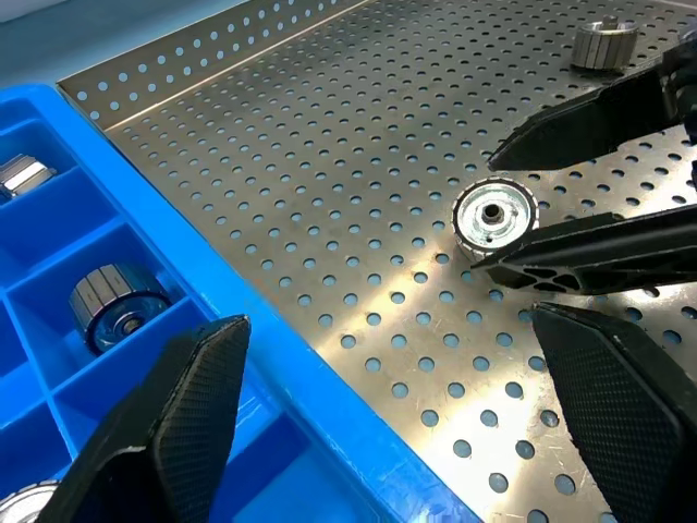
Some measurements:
Work out whether the ribbed roller at column 117, row 308 or the surface at column 279, row 251 is the more distant one. Answer: the surface at column 279, row 251
Could you estimate how far the surface at column 656, row 24 is from the camera? (Unit: millimeters) Answer: 311 millimetres
Looking at this photo, what's the depth of the surface at column 456, row 145? (Unit: millimeters) Answer: 256 millimetres
Tell me if the surface at column 286, row 38 is nearer to the camera than 900 millimetres. (yes/no) Answer: yes
Check whether the distance from the camera to the surface at column 230, row 24 exceeds 200 millimetres. (yes/no) Answer: yes
Find the distance between the surface at column 496, row 100 and the camera. (Unit: millimeters) Answer: 279 millimetres
Quick check: how far is the surface at column 456, row 145 from the ribbed roller at column 117, row 308? (Unit: millimeters) Answer: 202 millimetres
what is distance of the surface at column 151, row 199 to the camera
(Unit: millimeters) Answer: 162 millimetres
